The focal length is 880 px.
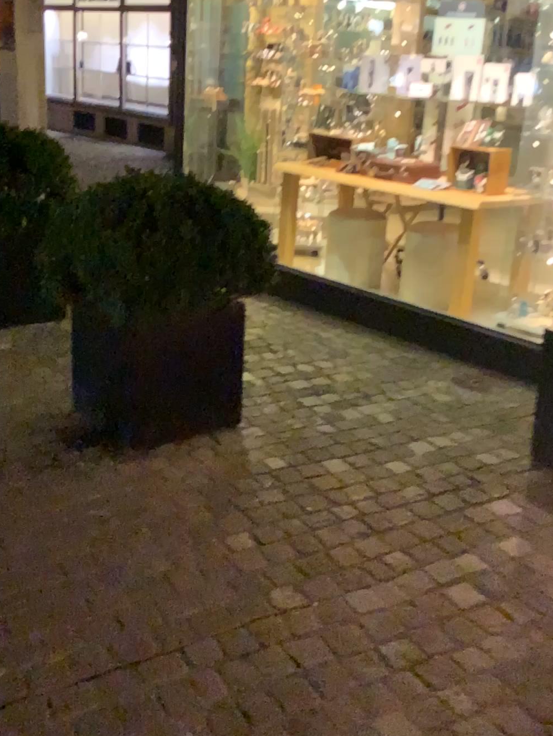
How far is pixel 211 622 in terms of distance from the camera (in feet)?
7.56

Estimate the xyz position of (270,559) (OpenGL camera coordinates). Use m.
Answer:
(-0.02, -0.56, -2.61)

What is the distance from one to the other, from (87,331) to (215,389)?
22.7 inches

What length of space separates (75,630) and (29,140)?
115 inches

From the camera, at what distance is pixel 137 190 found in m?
3.07

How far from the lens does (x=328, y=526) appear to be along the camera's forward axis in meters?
2.80

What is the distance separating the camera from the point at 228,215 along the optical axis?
123 inches

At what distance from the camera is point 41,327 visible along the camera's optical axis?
15.2 feet

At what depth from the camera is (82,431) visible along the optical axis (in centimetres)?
328

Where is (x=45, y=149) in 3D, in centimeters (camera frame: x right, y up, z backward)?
(-119, 113, -445)

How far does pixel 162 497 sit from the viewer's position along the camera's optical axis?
2.94 meters

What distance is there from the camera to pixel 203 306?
3102mm

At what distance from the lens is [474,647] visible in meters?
2.24

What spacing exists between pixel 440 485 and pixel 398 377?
3.68ft

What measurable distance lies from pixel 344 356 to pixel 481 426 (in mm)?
1003

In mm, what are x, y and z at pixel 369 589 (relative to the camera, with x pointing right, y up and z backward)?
(259, -611, -2478)
